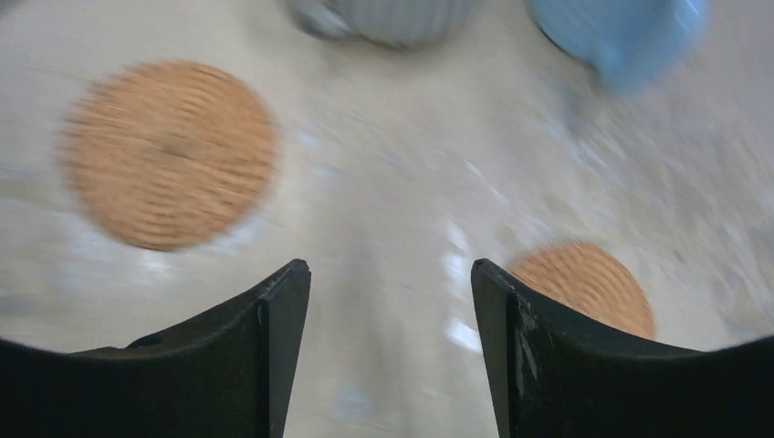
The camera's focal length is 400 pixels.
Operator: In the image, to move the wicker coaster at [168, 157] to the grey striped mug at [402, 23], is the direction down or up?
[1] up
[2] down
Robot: 1
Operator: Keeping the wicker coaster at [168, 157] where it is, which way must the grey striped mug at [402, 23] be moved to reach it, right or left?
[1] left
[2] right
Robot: 1
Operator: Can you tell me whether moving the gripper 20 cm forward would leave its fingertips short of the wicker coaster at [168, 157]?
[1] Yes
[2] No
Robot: 2
